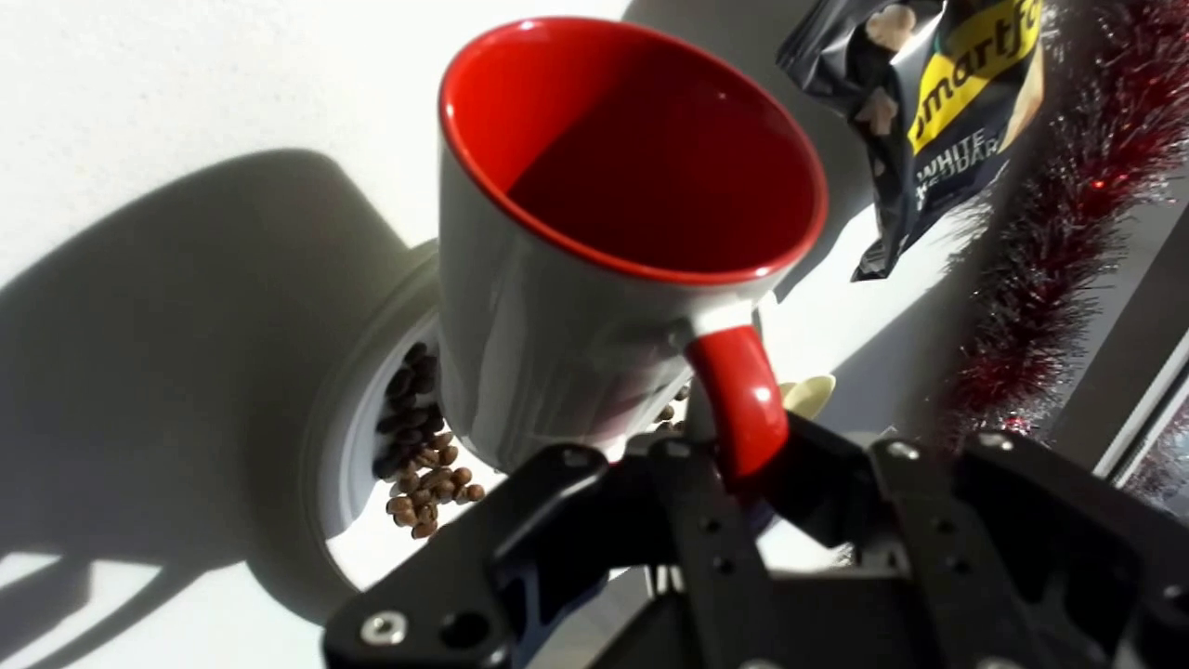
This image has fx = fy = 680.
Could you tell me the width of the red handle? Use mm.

about 13 mm

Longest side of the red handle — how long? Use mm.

about 27 mm

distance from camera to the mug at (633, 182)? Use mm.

about 180 mm

